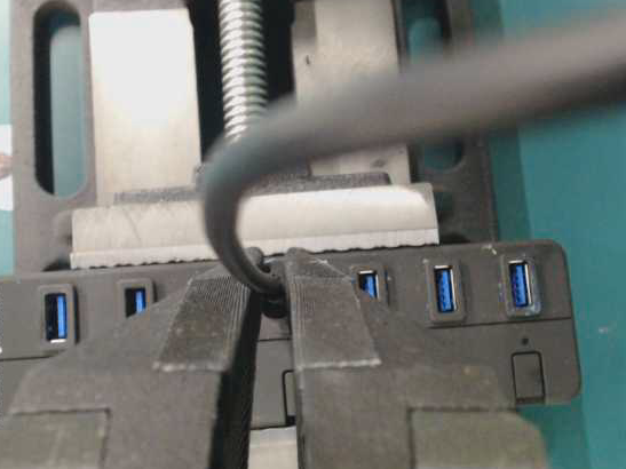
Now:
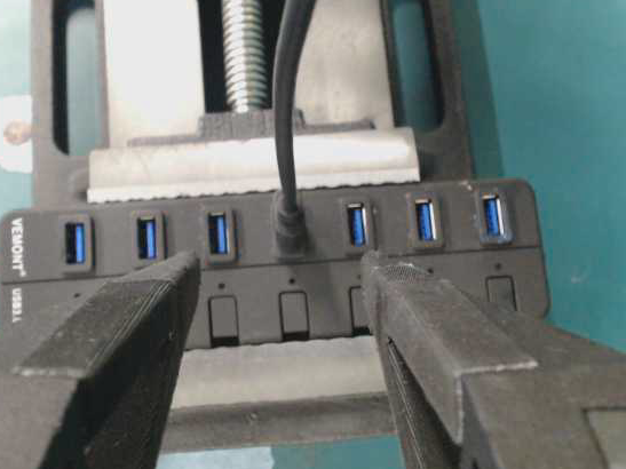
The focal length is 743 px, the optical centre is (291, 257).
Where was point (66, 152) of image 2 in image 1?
[51, 191]
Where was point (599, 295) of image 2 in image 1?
out of view
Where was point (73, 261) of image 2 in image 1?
[54, 336]
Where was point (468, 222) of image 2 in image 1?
[493, 291]
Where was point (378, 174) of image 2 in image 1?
[392, 235]
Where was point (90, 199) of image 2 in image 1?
[74, 264]
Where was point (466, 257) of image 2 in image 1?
[489, 331]
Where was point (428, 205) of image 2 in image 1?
[448, 271]
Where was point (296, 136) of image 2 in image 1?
[302, 191]
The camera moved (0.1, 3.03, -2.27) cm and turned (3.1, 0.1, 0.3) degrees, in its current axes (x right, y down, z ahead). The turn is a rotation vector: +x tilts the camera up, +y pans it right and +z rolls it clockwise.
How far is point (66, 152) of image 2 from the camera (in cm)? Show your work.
Match in image 1: (51, 191)
Lens distortion: small
Corrected for the turn = (51, 191) rotated by (-3.1, -0.1, -0.3) degrees = (50, 233)
Parallax in y = 233 - 152 = 81 px
Pixels from centre = 233 - 257 = -24 px
Depth = (focal length × move down - pixels from centre × move ahead) / parallax = (743 × 3.03 - (-24) × (-2.27)) / 81 = (2251.29 - 54.48) / 81 = 2196.81 / 81 = 27.1 cm
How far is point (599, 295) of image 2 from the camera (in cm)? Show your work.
Match in image 1: out of view, so can't triangulate
Depth by eye ≈ 27.7 cm
